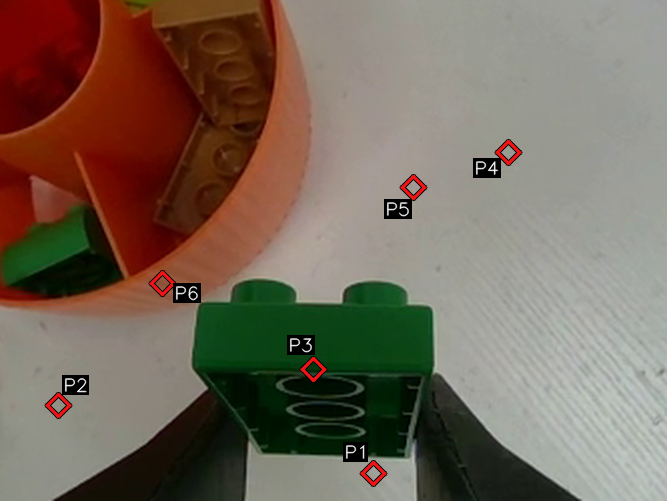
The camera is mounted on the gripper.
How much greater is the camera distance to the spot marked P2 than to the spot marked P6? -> About 81mm.
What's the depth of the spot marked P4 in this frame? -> About 318mm.
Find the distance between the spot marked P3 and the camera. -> About 105mm.
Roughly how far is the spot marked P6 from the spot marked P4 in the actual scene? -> About 150mm.
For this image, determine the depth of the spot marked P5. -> About 321mm.
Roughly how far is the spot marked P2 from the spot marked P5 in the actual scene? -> About 171mm.
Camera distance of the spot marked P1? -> About 307mm.
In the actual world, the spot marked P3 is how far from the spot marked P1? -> About 215mm.
